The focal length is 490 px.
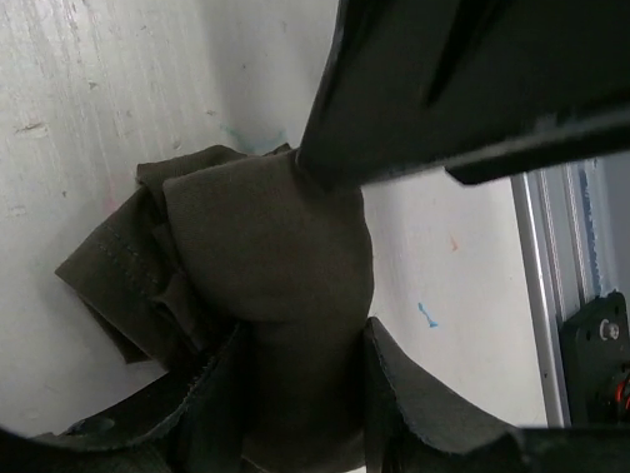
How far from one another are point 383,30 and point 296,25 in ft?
0.319

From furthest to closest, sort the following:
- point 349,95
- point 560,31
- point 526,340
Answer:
point 526,340
point 349,95
point 560,31

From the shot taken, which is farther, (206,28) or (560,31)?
(206,28)

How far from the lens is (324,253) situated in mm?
120

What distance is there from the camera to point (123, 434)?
0.221ft

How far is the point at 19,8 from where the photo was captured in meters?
0.123

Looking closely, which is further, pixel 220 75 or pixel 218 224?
pixel 220 75

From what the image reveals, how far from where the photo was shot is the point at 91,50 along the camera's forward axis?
133mm

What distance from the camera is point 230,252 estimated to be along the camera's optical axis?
12.1 cm

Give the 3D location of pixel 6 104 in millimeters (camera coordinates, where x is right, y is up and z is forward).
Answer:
(-75, 32, 122)

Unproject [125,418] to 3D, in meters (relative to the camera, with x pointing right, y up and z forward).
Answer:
(-0.030, -0.028, 0.076)

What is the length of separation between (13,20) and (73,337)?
0.080 metres

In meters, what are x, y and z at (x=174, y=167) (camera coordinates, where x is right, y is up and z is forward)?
(-0.039, 0.019, 0.137)

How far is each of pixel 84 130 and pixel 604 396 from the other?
1.051 feet

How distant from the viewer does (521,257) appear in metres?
0.259

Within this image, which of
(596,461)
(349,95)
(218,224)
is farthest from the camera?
(218,224)

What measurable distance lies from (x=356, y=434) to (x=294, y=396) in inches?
0.89

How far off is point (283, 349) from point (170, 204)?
0.152 feet

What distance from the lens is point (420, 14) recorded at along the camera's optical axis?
7.9 centimetres

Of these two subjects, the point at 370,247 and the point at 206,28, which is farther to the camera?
the point at 206,28

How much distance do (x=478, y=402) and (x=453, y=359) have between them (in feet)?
0.104

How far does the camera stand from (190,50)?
14.9 centimetres

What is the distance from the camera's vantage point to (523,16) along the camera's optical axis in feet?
0.219
